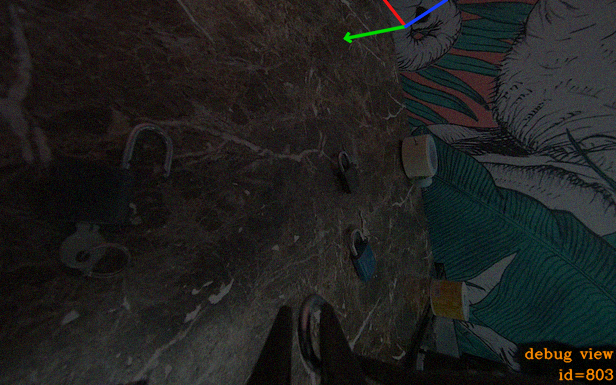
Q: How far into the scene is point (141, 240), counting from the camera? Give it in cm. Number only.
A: 13.7
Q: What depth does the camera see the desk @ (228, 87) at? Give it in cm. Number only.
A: 19.2
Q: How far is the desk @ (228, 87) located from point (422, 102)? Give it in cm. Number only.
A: 58.7
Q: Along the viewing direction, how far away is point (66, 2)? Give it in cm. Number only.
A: 11.9
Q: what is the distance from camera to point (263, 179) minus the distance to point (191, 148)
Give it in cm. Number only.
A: 4.7
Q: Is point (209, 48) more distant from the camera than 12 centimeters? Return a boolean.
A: True
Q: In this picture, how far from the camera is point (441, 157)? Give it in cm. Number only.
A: 62.3
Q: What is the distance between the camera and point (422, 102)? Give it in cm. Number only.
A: 62.6
